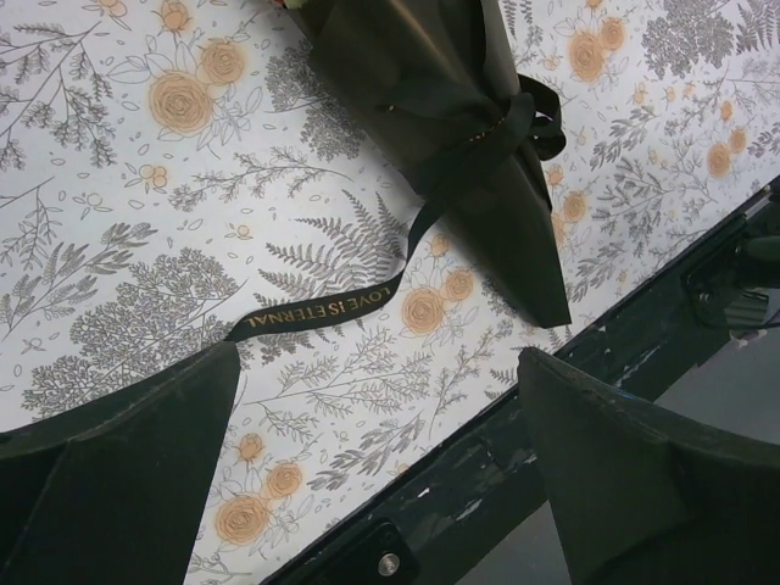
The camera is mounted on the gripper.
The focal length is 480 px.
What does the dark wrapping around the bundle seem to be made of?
It seems to be made of stiff paper or thin plastic sheeting.
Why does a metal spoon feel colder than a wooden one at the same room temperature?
Metal conducts heat away from your hand faster than wood does.
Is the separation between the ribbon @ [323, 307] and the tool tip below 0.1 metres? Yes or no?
No
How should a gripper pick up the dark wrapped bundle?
Grip it gently around the narrower wrapped part, without crushing it or pulling on the loose tail.
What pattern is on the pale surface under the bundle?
It has a printed pattern of orange flowers with grey leaves and ferns.
